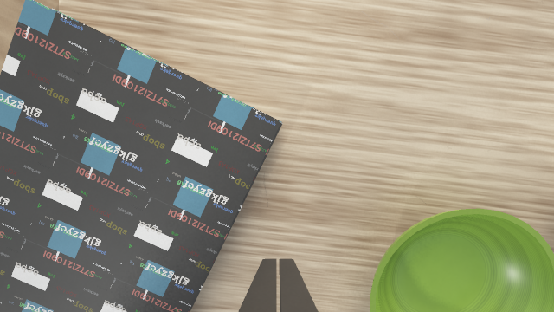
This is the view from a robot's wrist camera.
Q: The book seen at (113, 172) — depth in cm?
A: 16.2
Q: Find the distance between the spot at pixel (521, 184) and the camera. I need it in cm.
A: 18.2
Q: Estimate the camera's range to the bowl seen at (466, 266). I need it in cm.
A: 18.6
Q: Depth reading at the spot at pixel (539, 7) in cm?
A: 16.6
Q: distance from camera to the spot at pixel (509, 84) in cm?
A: 17.3
